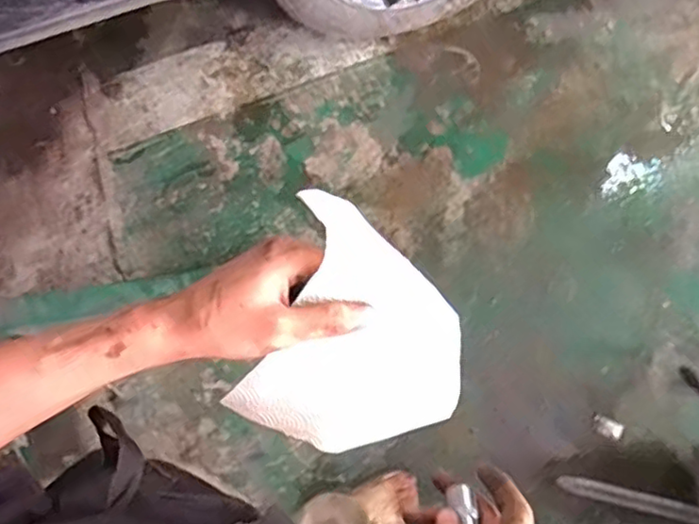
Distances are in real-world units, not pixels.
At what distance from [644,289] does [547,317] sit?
0.23m

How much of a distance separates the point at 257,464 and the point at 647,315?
89.5 cm

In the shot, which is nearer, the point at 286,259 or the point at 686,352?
the point at 286,259

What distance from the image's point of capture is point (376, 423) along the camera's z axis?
45.0 centimetres

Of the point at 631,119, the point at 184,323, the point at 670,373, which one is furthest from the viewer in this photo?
the point at 631,119

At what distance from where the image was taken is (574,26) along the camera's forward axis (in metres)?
1.62

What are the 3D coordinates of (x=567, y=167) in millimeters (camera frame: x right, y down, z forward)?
(517, -225, 1518)

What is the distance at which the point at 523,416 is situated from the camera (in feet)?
4.42

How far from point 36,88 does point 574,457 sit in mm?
1528

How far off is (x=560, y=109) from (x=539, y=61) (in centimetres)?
13.9

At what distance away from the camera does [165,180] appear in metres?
1.51

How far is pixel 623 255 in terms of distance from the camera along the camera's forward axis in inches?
56.55

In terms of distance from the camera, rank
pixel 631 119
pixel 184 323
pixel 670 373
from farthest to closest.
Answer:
pixel 631 119 > pixel 670 373 > pixel 184 323

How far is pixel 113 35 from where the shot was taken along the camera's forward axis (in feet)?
5.14

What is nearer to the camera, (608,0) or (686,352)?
(686,352)

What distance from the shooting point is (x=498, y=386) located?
136.1cm

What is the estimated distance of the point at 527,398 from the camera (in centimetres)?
135.1

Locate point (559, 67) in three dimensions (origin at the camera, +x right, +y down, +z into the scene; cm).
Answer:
(52.5, -48.6, 159.6)

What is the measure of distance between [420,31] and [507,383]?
0.89 metres

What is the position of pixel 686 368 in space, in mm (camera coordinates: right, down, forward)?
(710, 224, 1347)

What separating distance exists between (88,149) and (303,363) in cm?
132.2

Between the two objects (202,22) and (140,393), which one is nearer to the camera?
(140,393)

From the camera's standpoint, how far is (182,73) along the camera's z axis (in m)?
1.59
